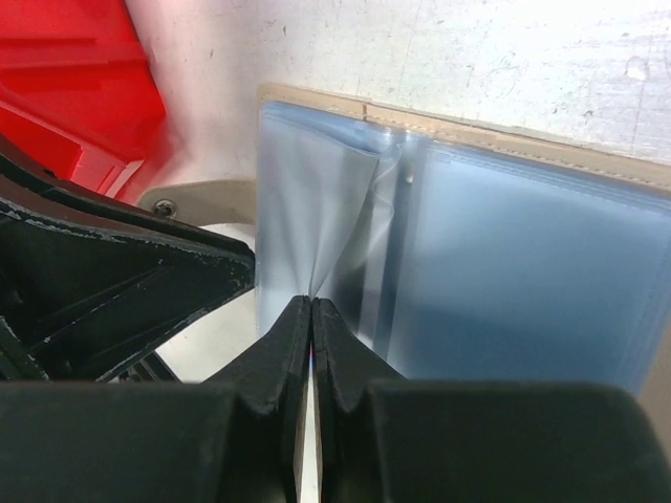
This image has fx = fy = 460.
(1) What is the Euclidean distance between the point at (365, 397) and the point at (89, 208)?
[a] 0.08 meters
[b] 0.05 meters
[c] 0.15 meters
[d] 0.11 meters
Solution: c
(2) How far away does the point at (89, 208) sit from the point where this was shot?
[a] 0.59 meters
[b] 0.08 meters
[c] 0.16 meters
[d] 0.30 meters
Solution: c
(3) please estimate depth for the point at (539, 136)
[a] 0.10 meters
[b] 0.05 meters
[c] 0.02 meters
Solution: a
(4) From this vantage point, how far off is the point at (612, 299)?
[a] 0.05 meters
[b] 0.10 meters
Solution: b
(5) Do you think the point at (79, 211) or the point at (206, 387) is closer to the camera?
[a] the point at (206, 387)
[b] the point at (79, 211)
Solution: a
(6) I want to know how far the point at (532, 187) is from the camera.
[a] 0.10 meters
[b] 0.06 meters
Solution: a
(7) Find the distance between the point at (365, 397) and the camera.
[a] 0.03 meters
[b] 0.05 meters
Solution: a
